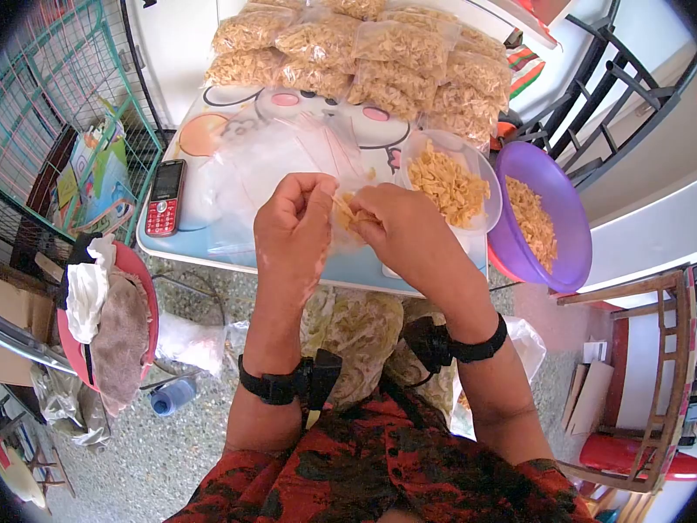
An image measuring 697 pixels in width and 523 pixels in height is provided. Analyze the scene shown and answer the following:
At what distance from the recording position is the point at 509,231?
0.434 m

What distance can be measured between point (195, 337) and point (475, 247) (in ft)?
2.439

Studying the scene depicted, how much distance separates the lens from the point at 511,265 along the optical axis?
1.629ft

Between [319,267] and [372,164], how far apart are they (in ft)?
0.883

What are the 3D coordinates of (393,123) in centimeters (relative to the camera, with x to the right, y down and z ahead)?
(8.4, -26.0, 45.6)

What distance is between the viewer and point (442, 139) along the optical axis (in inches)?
18.47

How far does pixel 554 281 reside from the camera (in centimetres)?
41.4

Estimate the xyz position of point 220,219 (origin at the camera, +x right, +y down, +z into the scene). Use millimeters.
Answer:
(-180, -59, 346)

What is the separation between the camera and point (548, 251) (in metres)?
0.558

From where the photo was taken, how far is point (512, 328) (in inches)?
22.18

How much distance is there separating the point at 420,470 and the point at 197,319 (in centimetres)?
81.2

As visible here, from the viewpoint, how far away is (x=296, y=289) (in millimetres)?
213

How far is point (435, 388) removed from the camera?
0.406 m

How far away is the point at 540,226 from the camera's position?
53.4cm

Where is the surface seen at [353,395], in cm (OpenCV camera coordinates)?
(0.6, 19.0, 35.0)
